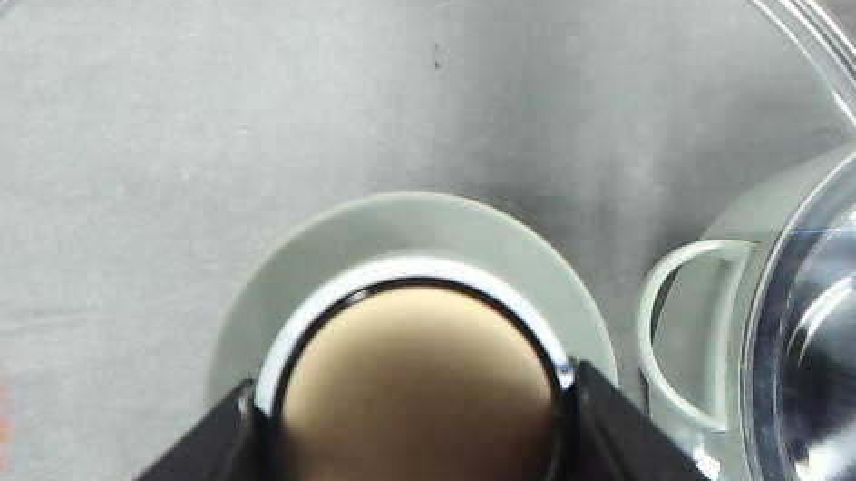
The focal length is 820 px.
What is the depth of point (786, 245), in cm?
30.7
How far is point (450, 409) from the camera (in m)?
0.111
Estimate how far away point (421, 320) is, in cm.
11.2
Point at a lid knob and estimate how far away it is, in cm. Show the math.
Position in the image: (421, 438)
Edges: (259, 412), (564, 437)
Apparent size = √((564 − 259)² + (437 − 412)²) = 306 px
True size ≈ 4.2 cm
Distance from the camera = focal length × true size / apparent size = 820 × 4.2 / 306 = 11.3 cm
